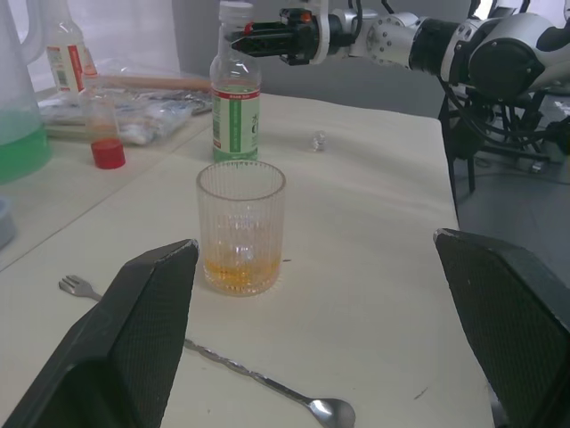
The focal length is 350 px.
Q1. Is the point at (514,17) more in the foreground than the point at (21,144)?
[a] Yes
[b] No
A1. a

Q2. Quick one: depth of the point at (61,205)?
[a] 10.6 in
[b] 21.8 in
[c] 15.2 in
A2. c

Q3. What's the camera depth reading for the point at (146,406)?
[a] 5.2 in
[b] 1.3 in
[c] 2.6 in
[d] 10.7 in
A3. c

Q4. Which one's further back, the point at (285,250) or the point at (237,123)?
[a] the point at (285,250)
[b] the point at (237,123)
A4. b

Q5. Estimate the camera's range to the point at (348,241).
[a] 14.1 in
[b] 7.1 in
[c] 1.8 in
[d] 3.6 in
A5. a

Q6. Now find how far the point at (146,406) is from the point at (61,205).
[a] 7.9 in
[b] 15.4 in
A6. b

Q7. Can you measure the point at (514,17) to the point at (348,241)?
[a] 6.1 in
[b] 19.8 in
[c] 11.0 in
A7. c

